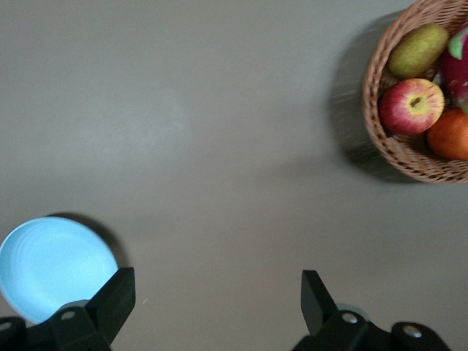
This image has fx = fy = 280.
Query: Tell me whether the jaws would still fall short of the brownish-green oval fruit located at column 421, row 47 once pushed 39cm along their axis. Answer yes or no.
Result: No.
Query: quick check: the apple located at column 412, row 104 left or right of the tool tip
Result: Right.
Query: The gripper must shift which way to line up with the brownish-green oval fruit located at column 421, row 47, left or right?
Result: Right.
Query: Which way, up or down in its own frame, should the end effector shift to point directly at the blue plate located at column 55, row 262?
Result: Down.
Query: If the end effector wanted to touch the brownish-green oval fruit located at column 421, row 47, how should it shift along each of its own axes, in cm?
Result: Right 23.2cm; up 20.4cm; forward 19.1cm.
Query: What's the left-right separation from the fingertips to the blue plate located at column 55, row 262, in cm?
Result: Left 29.4cm.
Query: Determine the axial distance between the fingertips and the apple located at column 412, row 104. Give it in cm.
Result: ~20.3cm.
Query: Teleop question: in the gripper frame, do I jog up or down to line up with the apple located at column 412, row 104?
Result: Up.
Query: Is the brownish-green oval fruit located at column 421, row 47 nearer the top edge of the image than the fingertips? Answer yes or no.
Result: Yes.
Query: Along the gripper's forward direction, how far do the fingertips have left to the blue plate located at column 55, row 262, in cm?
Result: ~30.0cm.
